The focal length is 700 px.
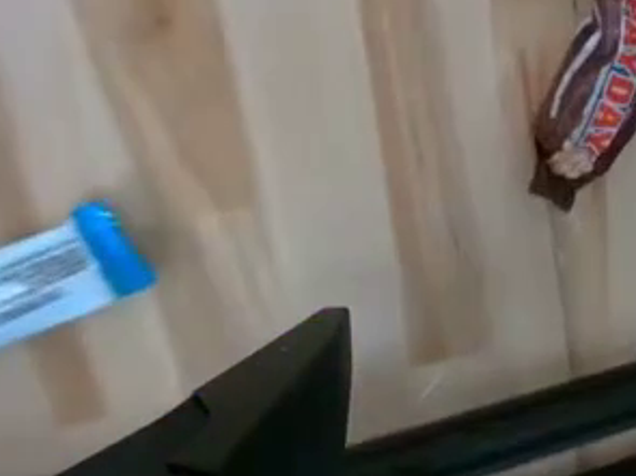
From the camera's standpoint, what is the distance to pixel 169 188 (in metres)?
0.247

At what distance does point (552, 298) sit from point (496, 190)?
58mm

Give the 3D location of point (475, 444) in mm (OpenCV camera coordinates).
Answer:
(67, 88, 293)

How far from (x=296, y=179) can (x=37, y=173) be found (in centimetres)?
8.2

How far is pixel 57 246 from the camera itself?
9.47 inches

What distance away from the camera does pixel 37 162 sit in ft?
0.781

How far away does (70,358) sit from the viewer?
265mm

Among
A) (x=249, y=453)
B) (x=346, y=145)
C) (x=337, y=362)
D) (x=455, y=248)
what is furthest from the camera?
(x=455, y=248)

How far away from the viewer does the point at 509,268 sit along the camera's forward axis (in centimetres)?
27.8

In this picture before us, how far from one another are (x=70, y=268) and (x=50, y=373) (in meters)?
0.047

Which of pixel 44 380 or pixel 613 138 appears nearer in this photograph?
pixel 613 138

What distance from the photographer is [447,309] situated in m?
0.282

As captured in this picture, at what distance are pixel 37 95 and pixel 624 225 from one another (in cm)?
22.3

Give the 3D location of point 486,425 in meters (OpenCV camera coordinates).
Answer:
(0.073, 0.081, 0.296)

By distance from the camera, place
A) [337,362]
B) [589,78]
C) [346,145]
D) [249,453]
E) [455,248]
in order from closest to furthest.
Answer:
[249,453]
[337,362]
[589,78]
[346,145]
[455,248]

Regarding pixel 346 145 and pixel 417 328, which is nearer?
pixel 346 145

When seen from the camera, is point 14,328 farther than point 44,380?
No

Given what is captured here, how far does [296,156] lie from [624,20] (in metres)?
0.121

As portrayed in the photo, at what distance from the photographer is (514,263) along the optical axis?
27.8 cm

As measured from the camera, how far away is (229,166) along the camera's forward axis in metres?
0.247

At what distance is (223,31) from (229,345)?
11.5 centimetres

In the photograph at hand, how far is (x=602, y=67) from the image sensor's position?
22.1 cm

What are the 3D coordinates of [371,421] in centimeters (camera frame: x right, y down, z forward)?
(2.4, 7.7, 29.5)
